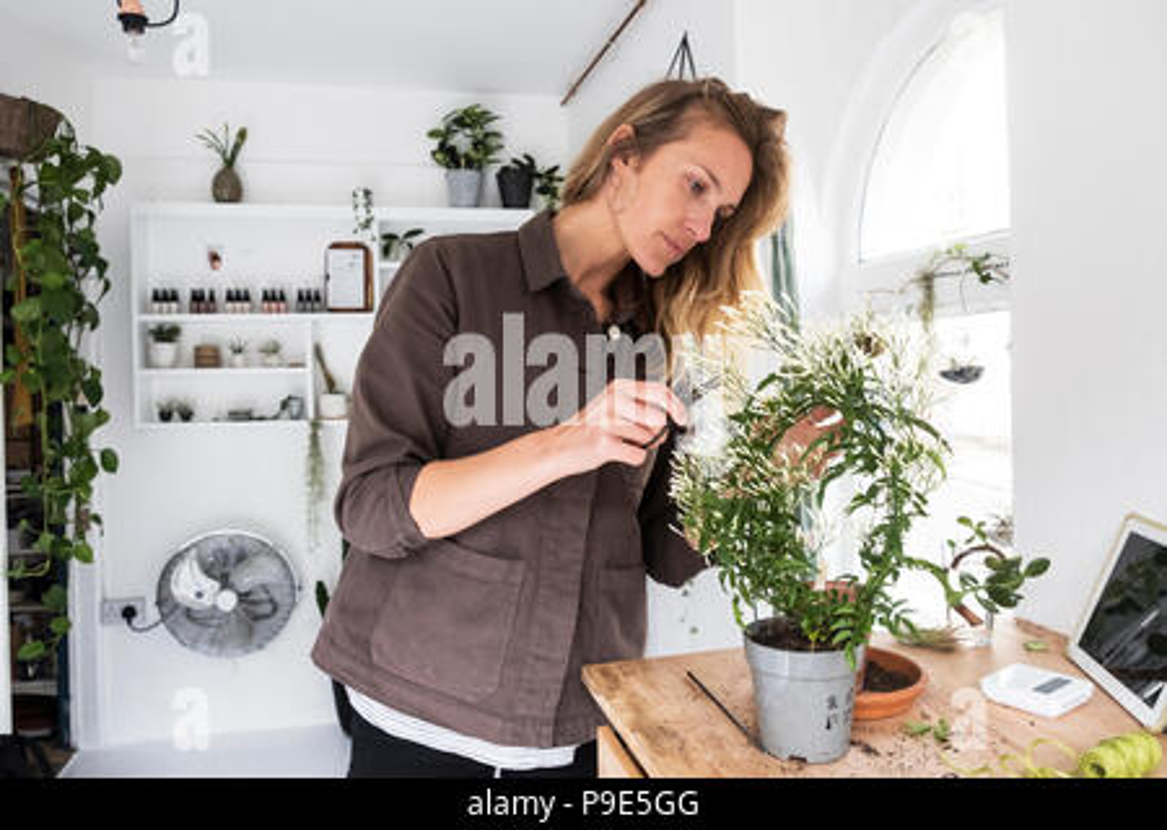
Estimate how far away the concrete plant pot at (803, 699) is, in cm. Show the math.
Endpoints: (785, 617), (785, 760)
Real span: about 13.2 cm
Span in pixels = 760 - 617 = 143 px
Focal length: about 840 px
Depth = focal length * real span / span in pixels = 840 * 13.2 / 143 = 77.5 cm
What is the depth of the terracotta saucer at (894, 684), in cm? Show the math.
Endpoints: (876, 646), (876, 721)
Real span: about 7.7 cm
Span in pixels = 721 - 646 = 75 px
Depth = focal length * real span / span in pixels = 840 * 7.7 / 75 = 86.2 cm
